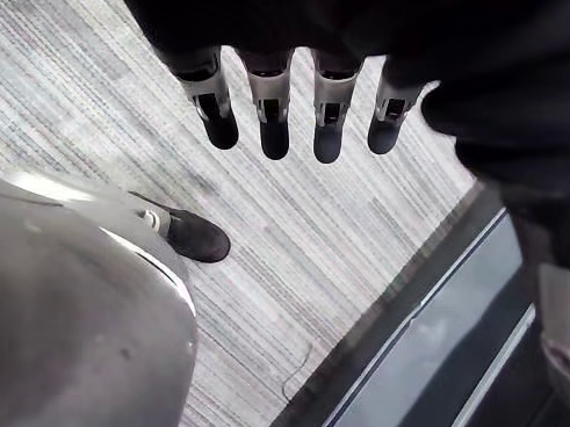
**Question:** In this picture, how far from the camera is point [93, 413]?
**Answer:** 112 mm

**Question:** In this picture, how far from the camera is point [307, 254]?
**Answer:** 625 mm

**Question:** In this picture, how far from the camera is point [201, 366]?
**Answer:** 570 mm

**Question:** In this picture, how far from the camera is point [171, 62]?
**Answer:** 107 mm

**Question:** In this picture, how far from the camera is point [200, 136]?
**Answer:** 588 mm

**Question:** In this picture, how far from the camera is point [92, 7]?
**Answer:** 556 mm

